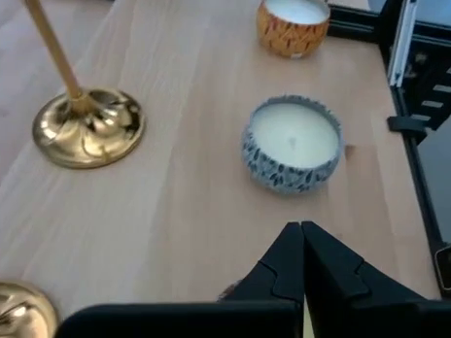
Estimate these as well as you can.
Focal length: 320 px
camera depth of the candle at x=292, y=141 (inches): 8
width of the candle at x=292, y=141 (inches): 2
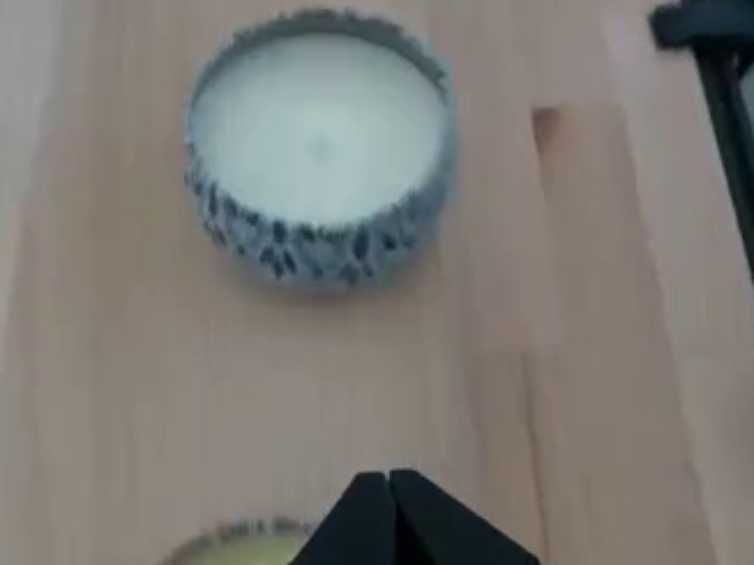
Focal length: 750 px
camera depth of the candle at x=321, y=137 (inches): 7
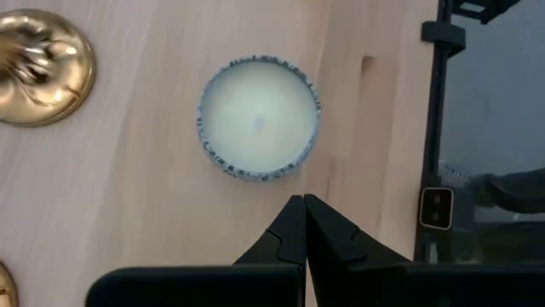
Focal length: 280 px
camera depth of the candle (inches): 5
